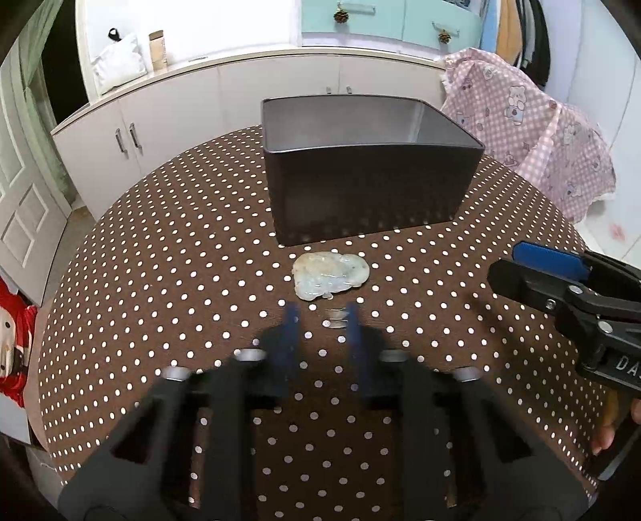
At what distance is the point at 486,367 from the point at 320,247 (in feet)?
0.42

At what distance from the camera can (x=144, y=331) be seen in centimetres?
11.3

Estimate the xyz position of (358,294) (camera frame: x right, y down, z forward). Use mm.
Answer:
(21, 26, 137)

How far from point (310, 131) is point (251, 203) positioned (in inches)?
3.03

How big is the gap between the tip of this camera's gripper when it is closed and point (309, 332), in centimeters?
1.4

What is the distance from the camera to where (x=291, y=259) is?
0.497 feet

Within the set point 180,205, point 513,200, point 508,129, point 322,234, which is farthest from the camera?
point 508,129

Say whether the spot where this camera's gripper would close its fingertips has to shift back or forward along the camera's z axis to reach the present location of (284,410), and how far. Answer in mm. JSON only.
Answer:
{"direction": "back", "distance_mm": 35}

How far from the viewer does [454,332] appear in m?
0.12

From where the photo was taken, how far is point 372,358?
3.35 inches

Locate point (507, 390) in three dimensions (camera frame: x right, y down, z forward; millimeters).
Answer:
(106, 82, 94)

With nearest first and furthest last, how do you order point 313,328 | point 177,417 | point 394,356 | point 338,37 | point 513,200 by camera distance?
point 177,417, point 394,356, point 313,328, point 513,200, point 338,37

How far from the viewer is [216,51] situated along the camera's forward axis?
79.5 centimetres

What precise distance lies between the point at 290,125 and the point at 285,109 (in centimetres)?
1.5

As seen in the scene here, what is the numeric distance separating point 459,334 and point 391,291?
49 millimetres

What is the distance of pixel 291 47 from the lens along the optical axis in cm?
62.8

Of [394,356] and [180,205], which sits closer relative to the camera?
[394,356]

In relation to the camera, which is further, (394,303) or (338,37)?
(338,37)

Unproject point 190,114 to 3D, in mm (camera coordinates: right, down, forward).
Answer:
(-423, -429, 637)

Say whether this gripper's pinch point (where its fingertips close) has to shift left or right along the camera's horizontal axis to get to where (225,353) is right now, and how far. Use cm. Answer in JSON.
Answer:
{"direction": "left", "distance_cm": 4.9}

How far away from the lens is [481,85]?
0.58 meters

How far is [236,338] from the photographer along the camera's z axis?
4.62 inches

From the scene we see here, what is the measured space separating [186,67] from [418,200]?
0.79 m

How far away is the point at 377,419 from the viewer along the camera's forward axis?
0.305ft

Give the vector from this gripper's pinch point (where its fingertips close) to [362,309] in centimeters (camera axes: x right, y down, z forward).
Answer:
(2.2, -0.1, 0.0)

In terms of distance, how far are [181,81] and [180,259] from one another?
73.3 cm

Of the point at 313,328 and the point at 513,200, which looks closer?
the point at 313,328
